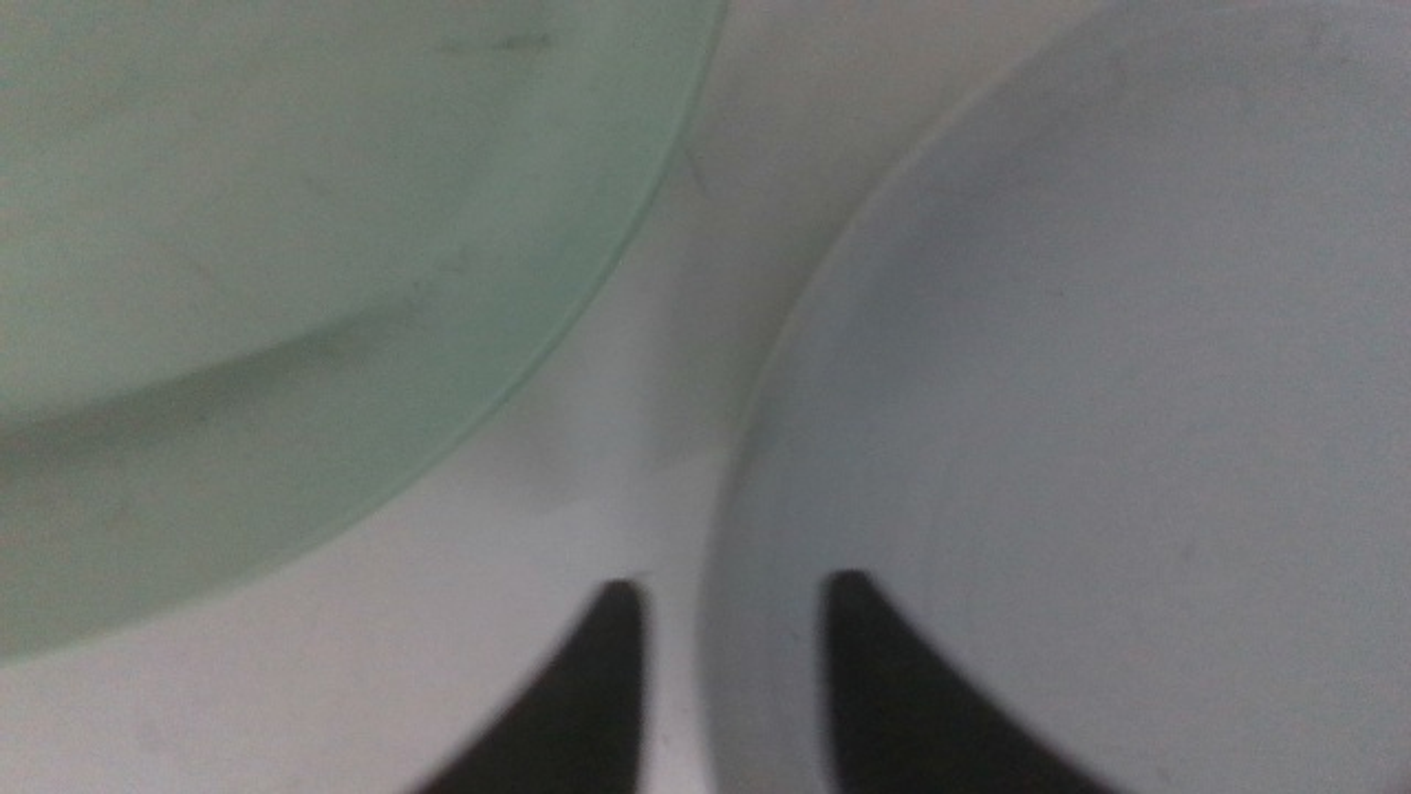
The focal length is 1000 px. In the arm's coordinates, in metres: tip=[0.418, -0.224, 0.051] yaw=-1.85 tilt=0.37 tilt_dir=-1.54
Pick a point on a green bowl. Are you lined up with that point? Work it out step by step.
Green bowl: at (325, 186)
Going straight down, the gripper lands at: (653, 552)
Gap right in the picture ≈ -0.040 m
Gap up in the picture ≈ 0.056 m
Picture right, in the arm's axes = (cos(yaw), sin(yaw)) = (cos(-1.85), sin(-1.85)) = (-0.276, -0.961)
Picture up, in the arm's axes = (-sin(yaw), cos(yaw)) = (0.961, -0.276)
Move = gap right · picture right + gap up · picture up = -0.040 · (-0.276, -0.961) + 0.056 · (0.961, -0.276) = (0.065, 0.023) m
Goal = tip + move = (0.418, -0.224) + (0.065, 0.023) = (0.483, -0.201) m
Length of the move = √(0.065² + 0.023²) = 0.069 m
Lined up (within 0.02 m)? 0.069 ≥ 0.02, so no
